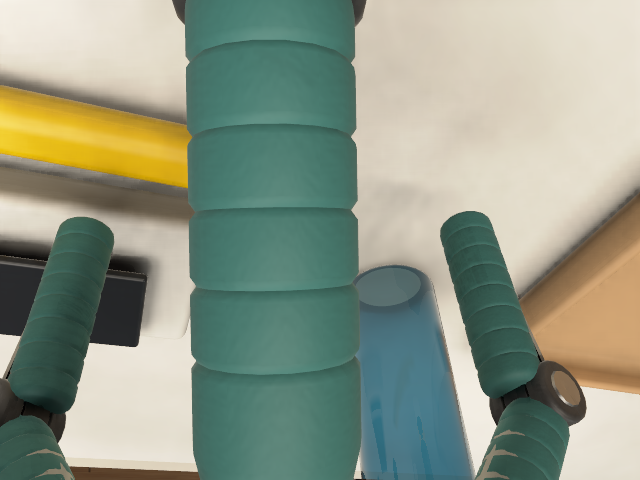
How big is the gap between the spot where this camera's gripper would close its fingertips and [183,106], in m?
0.042

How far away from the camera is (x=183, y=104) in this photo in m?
0.157

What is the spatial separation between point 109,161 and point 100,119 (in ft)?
0.037

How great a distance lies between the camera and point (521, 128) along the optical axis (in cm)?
17.0

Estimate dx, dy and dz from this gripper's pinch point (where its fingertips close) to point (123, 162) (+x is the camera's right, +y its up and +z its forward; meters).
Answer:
(-0.043, -0.001, 0.023)

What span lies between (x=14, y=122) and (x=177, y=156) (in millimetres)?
40

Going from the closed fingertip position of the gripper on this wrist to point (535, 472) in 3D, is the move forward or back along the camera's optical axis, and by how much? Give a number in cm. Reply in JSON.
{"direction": "back", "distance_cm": 2.7}

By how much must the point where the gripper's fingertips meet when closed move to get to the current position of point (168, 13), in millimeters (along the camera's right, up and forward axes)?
(-27, 32, 6)

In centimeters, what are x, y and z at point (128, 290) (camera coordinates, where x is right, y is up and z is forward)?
(-6.1, -1.6, 18.1)

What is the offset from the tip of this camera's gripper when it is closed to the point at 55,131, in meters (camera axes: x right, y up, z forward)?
(-0.058, 0.005, 0.015)

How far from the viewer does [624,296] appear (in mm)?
234

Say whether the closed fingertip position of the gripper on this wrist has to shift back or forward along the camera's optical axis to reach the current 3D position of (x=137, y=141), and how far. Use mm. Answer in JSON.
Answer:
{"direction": "forward", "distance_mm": 20}

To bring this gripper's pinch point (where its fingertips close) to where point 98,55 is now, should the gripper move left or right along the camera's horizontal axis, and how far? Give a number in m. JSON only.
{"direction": "left", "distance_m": 0.046}

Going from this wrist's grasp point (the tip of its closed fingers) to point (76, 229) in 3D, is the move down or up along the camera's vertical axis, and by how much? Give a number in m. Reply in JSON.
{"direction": "down", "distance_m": 0.020}

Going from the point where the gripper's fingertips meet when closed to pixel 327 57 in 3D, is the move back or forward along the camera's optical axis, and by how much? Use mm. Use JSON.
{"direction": "back", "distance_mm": 89}

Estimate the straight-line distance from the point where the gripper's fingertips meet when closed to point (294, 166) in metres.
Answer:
0.092

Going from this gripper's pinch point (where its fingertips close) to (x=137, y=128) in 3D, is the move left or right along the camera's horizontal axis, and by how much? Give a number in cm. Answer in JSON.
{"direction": "left", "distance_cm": 3.9}

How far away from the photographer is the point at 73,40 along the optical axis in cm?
14.1

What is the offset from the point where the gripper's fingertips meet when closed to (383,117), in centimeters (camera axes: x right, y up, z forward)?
(2.8, 1.3, 3.4)

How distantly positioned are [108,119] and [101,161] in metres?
0.012
